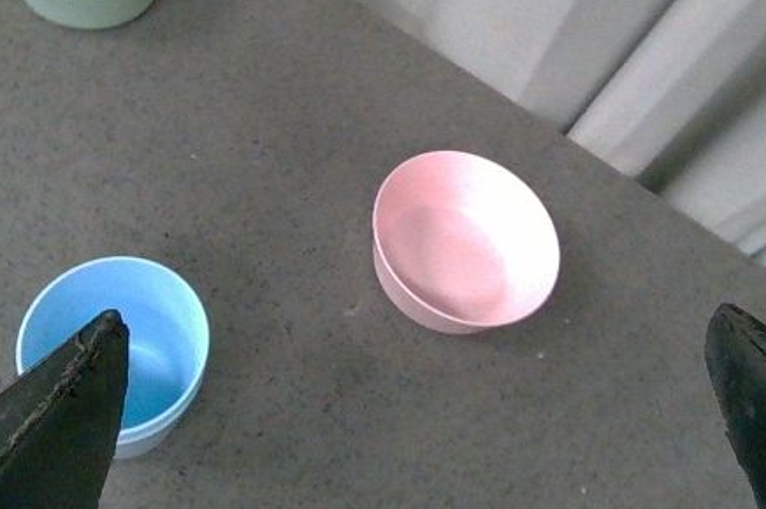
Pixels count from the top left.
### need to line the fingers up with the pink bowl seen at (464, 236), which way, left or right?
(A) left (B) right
B

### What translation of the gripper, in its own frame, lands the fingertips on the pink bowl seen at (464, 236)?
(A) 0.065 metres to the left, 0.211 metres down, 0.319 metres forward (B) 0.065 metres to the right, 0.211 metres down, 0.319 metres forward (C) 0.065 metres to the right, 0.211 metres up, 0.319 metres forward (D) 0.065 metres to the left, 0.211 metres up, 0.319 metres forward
B

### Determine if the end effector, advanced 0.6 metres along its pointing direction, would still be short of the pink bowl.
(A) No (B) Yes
A

